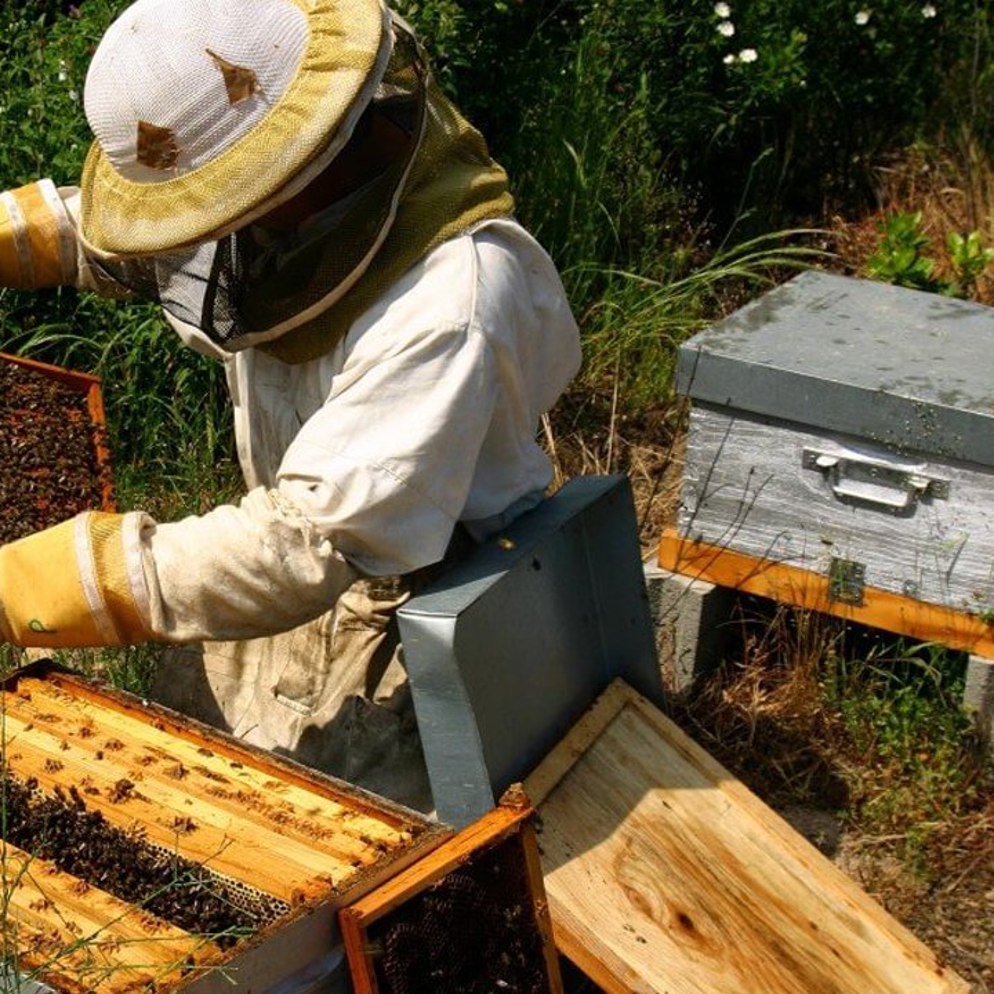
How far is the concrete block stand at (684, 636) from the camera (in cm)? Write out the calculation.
Edges: (655, 560), (679, 697)
Real span ≈ 33.5 cm
Apparent span = sqrt((679 - 655)^2 + (697 - 560)^2) = 139 px
Focal length ≈ 1760 px
Depth = focal length * real span / apparent span = 1760 * 33.5 / 139 = 424.2 cm
